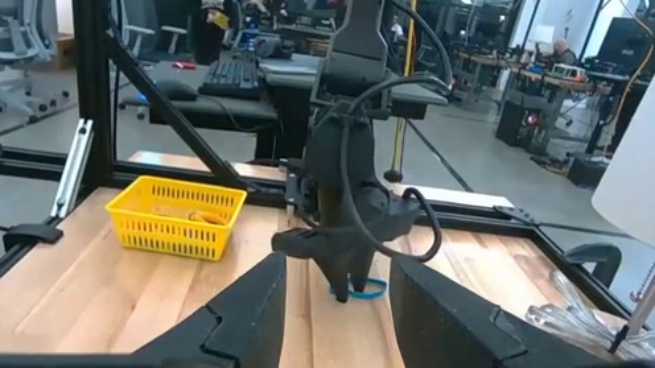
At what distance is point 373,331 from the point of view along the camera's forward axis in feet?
1.50

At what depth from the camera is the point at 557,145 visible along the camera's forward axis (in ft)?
15.20

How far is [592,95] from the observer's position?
444.1 cm

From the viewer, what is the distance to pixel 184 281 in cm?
47.9

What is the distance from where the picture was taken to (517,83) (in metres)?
4.97

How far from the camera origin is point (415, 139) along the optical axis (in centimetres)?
457.4

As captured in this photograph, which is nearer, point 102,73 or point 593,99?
point 102,73

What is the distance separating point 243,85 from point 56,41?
10.772ft

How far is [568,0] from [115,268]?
17.923ft

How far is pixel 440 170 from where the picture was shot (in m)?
3.75

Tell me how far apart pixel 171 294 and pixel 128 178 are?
0.974 ft

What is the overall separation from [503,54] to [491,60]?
0.545 ft

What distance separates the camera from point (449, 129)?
17.164 ft

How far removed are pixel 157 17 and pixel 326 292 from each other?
3.88 metres

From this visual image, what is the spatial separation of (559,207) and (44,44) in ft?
14.13

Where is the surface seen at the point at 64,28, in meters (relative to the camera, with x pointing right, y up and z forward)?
(-2.197, 1.299, 3.460)

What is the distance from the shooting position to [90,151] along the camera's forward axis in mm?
629

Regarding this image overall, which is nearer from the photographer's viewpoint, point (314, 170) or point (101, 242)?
point (314, 170)

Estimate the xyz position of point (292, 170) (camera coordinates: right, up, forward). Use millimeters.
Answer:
(-66, 24, 791)

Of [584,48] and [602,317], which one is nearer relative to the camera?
[602,317]

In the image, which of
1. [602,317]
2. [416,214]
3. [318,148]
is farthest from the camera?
[602,317]

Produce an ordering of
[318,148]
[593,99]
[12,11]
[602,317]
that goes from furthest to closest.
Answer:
[593,99] > [12,11] > [602,317] > [318,148]

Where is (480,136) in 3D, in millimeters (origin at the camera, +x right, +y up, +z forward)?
(1810, 562, 5197)
